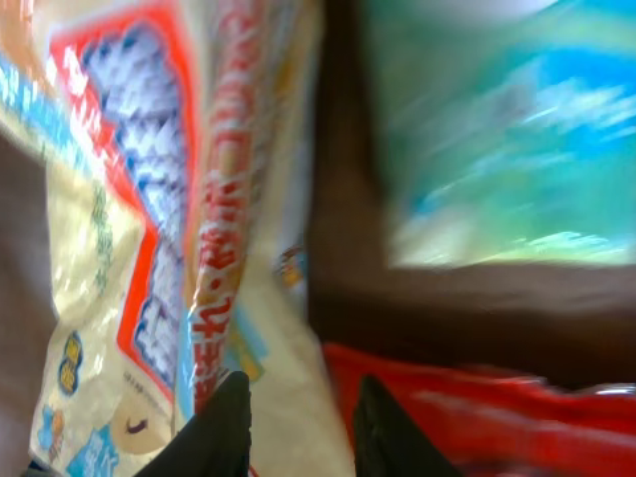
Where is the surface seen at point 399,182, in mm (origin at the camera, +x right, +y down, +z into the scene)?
(23, -16, 125)

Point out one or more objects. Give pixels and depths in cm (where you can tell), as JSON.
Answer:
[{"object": "cream snack bag", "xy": [146, 199]}, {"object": "red snack bag", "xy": [516, 424], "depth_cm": 11.5}]

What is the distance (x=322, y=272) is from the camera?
0.452ft

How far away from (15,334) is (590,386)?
0.720 feet

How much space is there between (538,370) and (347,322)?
0.192 ft

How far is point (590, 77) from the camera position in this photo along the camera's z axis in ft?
0.348

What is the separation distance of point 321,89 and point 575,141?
0.221 feet

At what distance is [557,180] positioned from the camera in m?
0.115

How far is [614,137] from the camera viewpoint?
10.9 centimetres

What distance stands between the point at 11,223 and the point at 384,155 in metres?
0.148

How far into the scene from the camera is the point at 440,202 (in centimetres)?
12.4

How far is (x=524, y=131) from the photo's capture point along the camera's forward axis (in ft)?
0.371

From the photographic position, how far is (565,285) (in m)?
0.123

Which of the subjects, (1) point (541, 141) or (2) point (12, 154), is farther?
(2) point (12, 154)

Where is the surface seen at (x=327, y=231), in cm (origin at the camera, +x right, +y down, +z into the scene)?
(0.3, -0.2, 13.4)

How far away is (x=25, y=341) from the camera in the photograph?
181mm

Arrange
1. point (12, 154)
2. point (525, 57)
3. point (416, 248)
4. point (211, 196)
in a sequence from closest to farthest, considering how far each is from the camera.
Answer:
point (211, 196)
point (525, 57)
point (416, 248)
point (12, 154)

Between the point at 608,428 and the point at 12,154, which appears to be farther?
the point at 12,154
